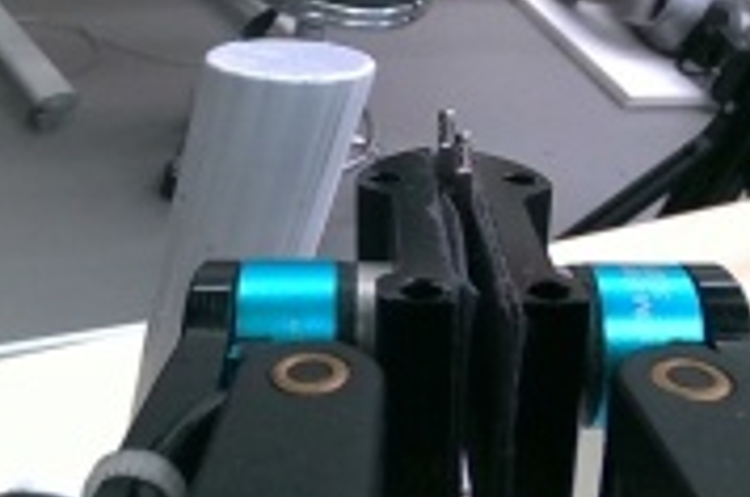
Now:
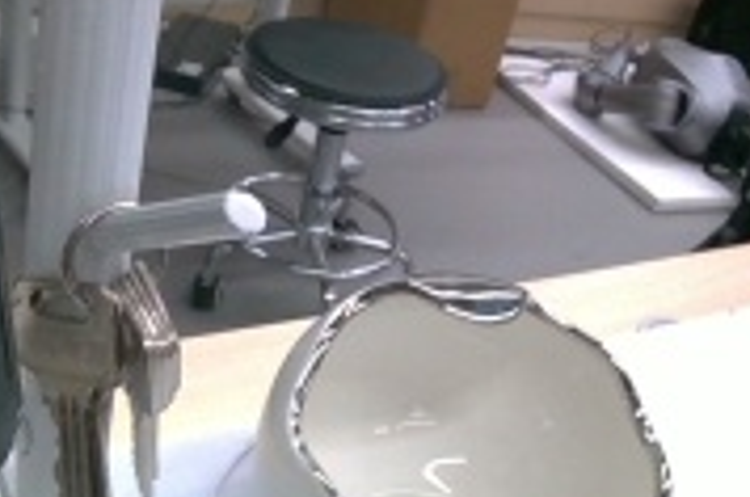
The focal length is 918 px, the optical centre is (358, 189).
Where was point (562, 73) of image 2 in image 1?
out of view
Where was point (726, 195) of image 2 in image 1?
[697, 94]
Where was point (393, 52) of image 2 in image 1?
out of view
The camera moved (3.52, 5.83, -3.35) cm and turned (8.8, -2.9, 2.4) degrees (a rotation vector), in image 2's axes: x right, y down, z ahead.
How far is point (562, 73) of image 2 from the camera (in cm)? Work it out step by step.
Same point in image 1: out of view, so can't triangulate
Estimated depth ≈ 284.4 cm
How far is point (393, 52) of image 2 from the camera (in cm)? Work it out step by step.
Same point in image 1: out of view, so can't triangulate
Estimated depth ≈ 143.2 cm
